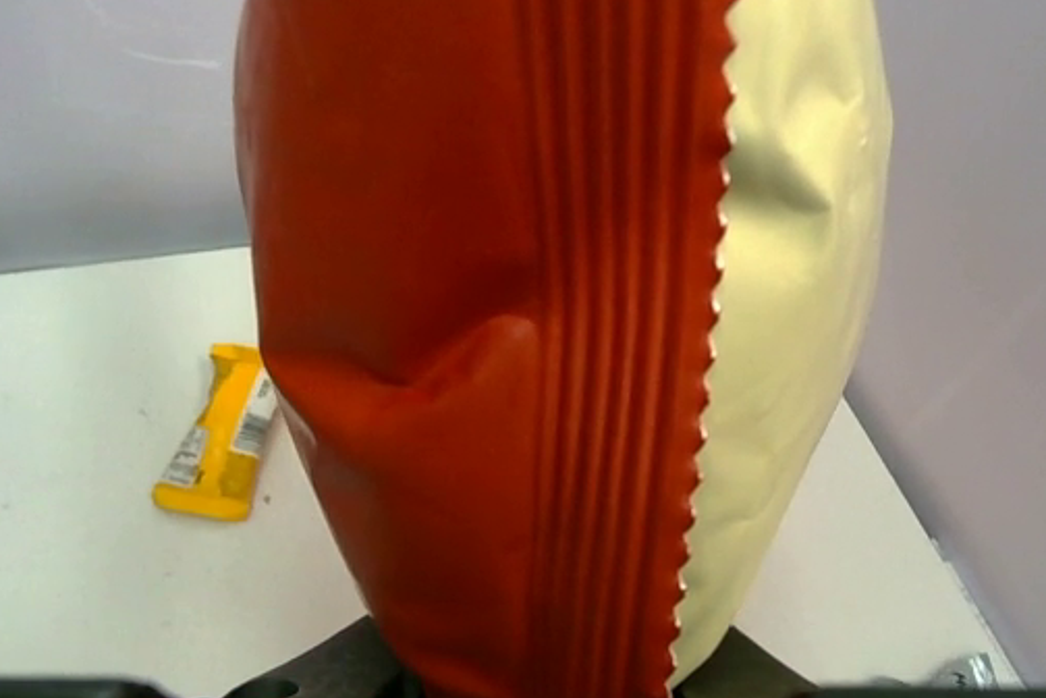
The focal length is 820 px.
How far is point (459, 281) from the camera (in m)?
0.06
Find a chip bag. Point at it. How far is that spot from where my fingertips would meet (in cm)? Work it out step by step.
Where the fingertips would meet: at (561, 545), depth ≈ 14.9 cm
Chip bag: at (561, 183), depth ≈ 5.8 cm
Ahead = object depth − fingertip depth = 5.8 − 14.9 = -9.1 cm
Right of the fingertips ≈ 0.4 cm
Down from the fingertips ≈ -3.6 cm
Total distance = √(ahead² + right² + down²) = √((-9.1)² + 0.4² + (-3.6)²) = 9.8 cm
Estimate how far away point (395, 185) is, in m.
0.06
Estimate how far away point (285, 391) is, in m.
0.07
